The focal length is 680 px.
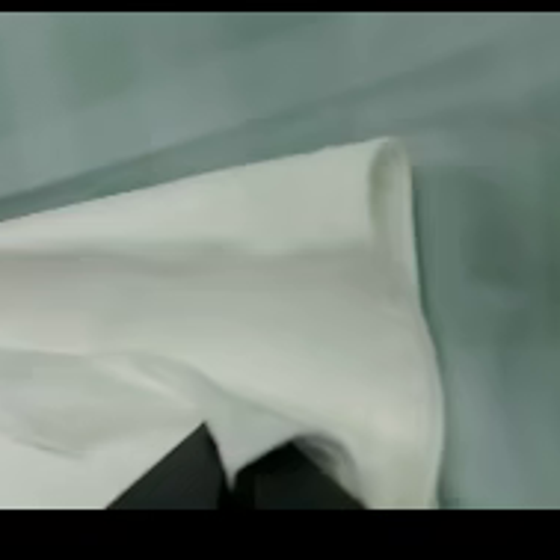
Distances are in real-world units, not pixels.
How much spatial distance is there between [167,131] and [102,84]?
0.115 ft

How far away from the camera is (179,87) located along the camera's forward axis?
0.211 metres

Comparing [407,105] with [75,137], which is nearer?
[407,105]

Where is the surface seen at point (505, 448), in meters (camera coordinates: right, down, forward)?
(0.055, 0.042, 0.172)

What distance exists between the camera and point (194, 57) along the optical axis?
20.4cm

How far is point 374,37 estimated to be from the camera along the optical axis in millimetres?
167

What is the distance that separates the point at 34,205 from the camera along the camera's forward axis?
0.278 m

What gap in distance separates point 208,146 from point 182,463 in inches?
4.01

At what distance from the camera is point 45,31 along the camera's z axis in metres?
0.247

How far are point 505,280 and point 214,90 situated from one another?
0.327ft

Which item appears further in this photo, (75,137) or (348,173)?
(75,137)

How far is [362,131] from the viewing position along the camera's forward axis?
17.5 centimetres

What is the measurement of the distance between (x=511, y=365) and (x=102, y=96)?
0.526ft

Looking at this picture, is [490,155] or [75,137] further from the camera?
[75,137]

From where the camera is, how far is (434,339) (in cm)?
17.8

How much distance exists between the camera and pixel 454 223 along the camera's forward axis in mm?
166

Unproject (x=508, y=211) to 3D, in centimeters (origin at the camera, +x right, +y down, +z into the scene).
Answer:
(5.1, -1.5, 15.8)

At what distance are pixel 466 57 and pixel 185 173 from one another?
97 millimetres

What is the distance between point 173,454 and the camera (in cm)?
15.5

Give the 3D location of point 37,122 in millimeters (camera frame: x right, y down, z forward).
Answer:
(-96, -62, 264)

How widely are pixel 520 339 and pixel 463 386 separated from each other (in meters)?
0.020
